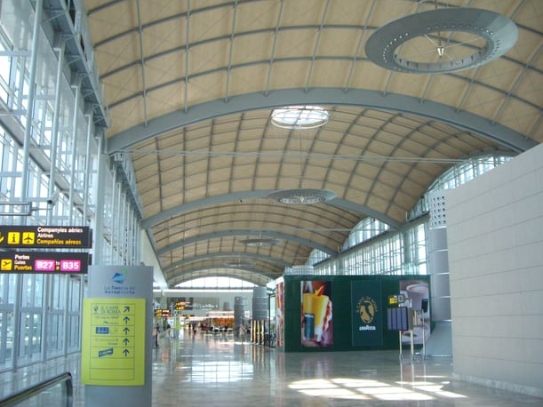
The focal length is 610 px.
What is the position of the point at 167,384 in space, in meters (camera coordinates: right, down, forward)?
(-3.14, 5.46, 18.37)

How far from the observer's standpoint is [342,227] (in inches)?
3067

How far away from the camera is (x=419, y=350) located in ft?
134

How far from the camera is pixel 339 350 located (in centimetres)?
4048

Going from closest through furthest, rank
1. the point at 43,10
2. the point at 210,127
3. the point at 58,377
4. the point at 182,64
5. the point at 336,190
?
the point at 58,377 < the point at 43,10 < the point at 182,64 < the point at 210,127 < the point at 336,190

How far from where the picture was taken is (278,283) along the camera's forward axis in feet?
137

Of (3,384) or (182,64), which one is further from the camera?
(182,64)

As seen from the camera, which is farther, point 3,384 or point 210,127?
point 210,127

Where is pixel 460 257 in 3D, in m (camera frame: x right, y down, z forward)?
(6.24, 1.77, 20.06)

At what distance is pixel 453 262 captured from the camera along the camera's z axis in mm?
20561

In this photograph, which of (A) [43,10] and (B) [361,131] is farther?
(B) [361,131]

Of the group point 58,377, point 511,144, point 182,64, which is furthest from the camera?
point 511,144

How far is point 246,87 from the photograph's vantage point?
3712cm

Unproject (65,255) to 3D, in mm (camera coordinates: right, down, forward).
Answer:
(-5412, 1364, 15957)

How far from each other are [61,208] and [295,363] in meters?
15.0

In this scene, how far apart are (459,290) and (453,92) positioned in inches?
824

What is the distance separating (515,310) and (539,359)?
1.63 metres

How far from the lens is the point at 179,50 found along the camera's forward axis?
3160 cm

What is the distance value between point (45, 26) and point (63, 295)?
61.2 ft

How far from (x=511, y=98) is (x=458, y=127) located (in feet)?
12.4

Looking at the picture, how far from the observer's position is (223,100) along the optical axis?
37.5 metres

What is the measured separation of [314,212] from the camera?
7632 cm

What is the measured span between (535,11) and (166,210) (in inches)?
1573
